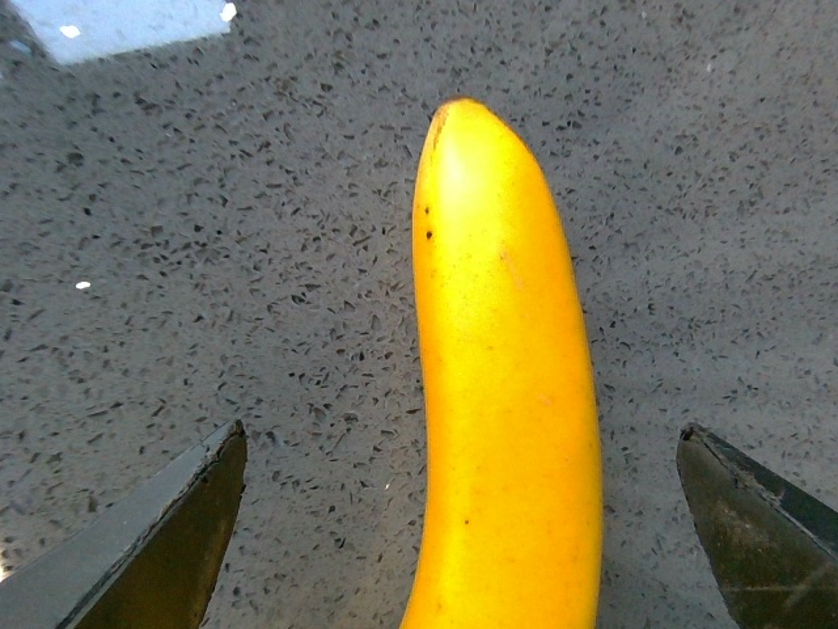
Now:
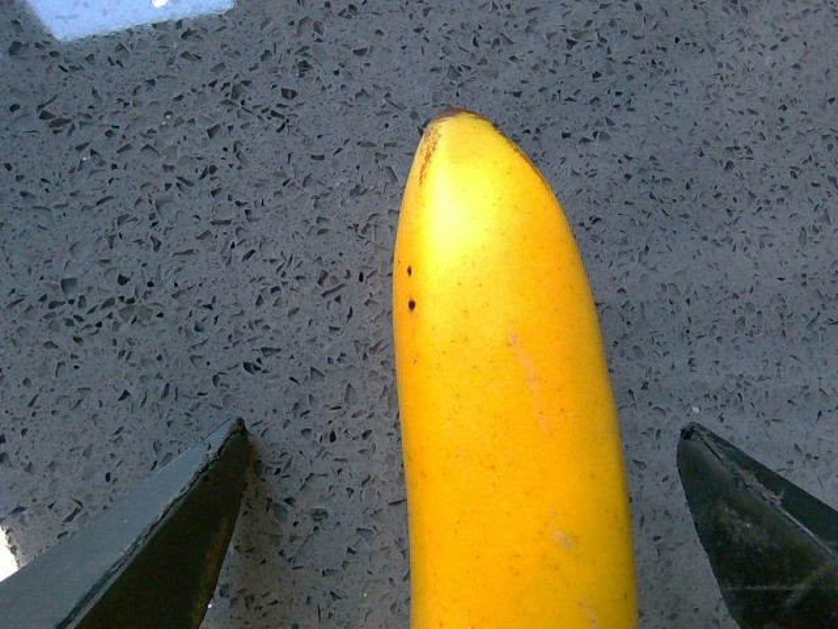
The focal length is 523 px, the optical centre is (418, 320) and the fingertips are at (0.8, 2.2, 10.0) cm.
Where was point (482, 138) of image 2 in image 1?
[480, 115]
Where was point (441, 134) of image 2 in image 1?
[449, 112]
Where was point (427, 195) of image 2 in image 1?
[438, 156]
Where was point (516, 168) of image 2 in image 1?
[506, 137]
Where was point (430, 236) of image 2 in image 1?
[441, 185]
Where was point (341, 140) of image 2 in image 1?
[367, 124]
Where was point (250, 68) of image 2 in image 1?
[296, 67]
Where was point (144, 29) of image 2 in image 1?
[215, 37]
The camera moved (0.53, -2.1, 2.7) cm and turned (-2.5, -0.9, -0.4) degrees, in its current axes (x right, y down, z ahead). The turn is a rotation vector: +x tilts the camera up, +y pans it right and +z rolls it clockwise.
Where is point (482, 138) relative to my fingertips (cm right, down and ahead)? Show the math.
Same point in image 1: (480, 115)
Lens distortion: small
With the camera's turn undone = (480, 115) rotated by (2.5, 0.9, 0.4) degrees = (491, 88)
Shift in y = 88 - 138 = -50 px
Pixels from centre = 88 - 320 = -232 px
Depth = (focal length * move down - pixels from centre * move ahead) / shift = (523 * (-2.1) - (-232) * 2.7) / (-50) = (-1098.3 - (-626.4)) / (-50) = -471.9 / (-50) = 9.4 cm
Right of the camera = (x - centre x) * depth / focal length = (482 - 418) * 9.4 / 523 = 1.2 cm
Down from the camera = (y - centre y) * depth / focal length = (138 - 320) * 9.4 / 523 = -3.3 cm
Offset = (right, down, depth) - fingertips = (1.2, -3.3, 9.4) - (0.8, 2.2, 10.0) = (0.4, -5.5, -0.6) cm
Between the fingers? no
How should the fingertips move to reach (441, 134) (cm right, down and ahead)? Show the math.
Same point in image 1: (449, 112)
Lens distortion: small
With the camera's turn undone = (449, 112) rotated by (2.5, 0.9, 0.4) degrees = (459, 85)
Shift in y = 85 - 134 = -49 px
Pixels from centre = 85 - 320 = -235 px
Depth = (focal length * move down - pixels from centre * move ahead) / shift = (523 * (-2.1) - (-235) * 2.7) / (-49) = (-1098.3 - (-634.5)) / (-49) = -463.8 / (-49) = 9.5 cm
Right of the camera = (x - centre x) * depth / focal length = (441 - 418) * 9.5 / 523 = 0.4 cm
Down from the camera = (y - centre y) * depth / focal length = (134 - 320) * 9.5 / 523 = -3.4 cm
Offset = (right, down, depth) - fingertips = (0.4, -3.4, 9.5) - (0.8, 2.2, 10.0) = (-0.4, -5.6, -0.5) cm
Between the fingers? no
